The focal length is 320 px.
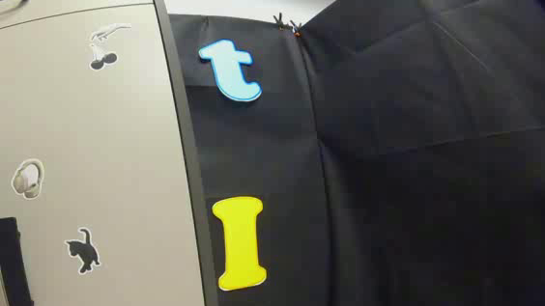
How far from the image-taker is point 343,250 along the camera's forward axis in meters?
0.947

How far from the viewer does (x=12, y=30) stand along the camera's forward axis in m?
0.292

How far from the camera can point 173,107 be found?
352 mm

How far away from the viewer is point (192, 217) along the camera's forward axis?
13.04 inches

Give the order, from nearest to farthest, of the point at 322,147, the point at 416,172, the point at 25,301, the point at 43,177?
the point at 25,301 → the point at 43,177 → the point at 416,172 → the point at 322,147

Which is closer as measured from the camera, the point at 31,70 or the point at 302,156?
the point at 31,70

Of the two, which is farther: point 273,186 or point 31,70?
point 273,186

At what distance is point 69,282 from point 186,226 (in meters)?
0.157

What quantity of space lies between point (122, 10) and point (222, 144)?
0.543 m

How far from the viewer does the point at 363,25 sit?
93.4cm

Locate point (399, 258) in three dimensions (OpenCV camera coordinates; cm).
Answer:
(41.0, 31.8, 83.6)

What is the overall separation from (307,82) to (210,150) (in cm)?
47.9

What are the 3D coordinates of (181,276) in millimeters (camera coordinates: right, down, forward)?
(-97, 158, 311)

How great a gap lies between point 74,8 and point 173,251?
15.95 inches

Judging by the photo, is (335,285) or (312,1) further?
(312,1)

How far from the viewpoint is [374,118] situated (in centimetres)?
92.8

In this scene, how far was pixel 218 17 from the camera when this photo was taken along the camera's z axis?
962mm

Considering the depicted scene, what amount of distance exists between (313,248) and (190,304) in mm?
680

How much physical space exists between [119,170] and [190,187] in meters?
0.085

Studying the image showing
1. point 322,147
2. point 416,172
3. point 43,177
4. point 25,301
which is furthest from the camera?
point 322,147

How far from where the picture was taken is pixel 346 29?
999 millimetres

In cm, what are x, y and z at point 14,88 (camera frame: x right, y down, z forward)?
(-30.3, -11.3, 28.2)

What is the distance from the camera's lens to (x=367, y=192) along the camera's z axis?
93.8 centimetres
